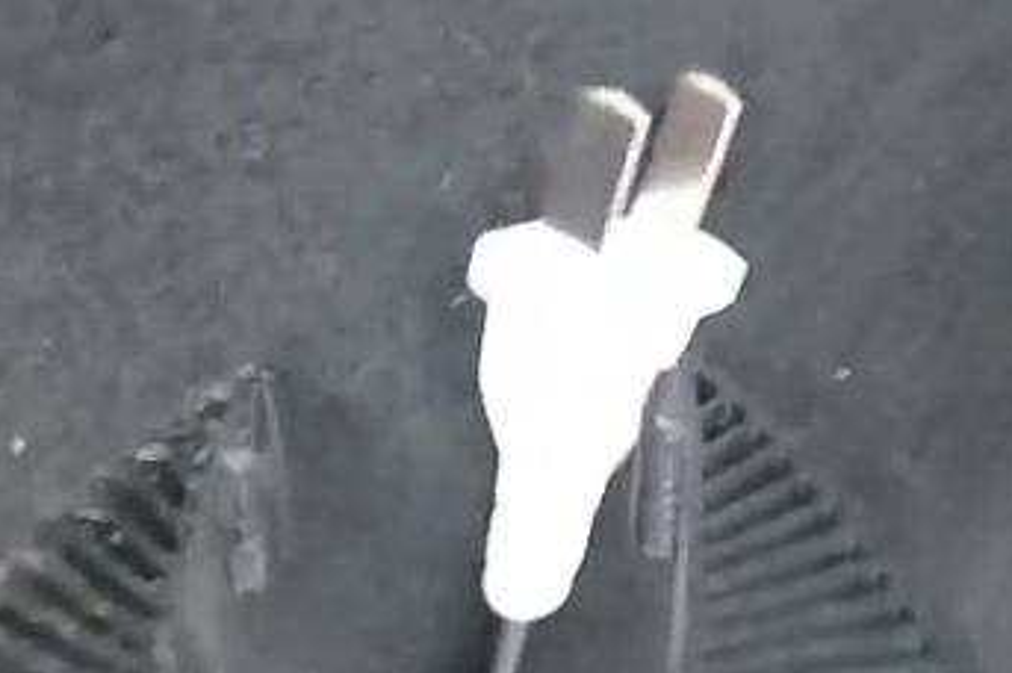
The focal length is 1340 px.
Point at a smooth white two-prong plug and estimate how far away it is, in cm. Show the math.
Location: (597, 287)
Endpoints: (471, 270), (656, 374)
Apparent size = √((656 - 471)² + (374 - 270)²) = 212 px
Physical size ≈ 1.8 cm
Depth = focal length · physical size / apparent size = 1340 · 1.8 / 212 = 11.4 cm
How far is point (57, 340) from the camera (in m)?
0.117
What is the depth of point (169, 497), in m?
0.105
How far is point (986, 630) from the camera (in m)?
0.136
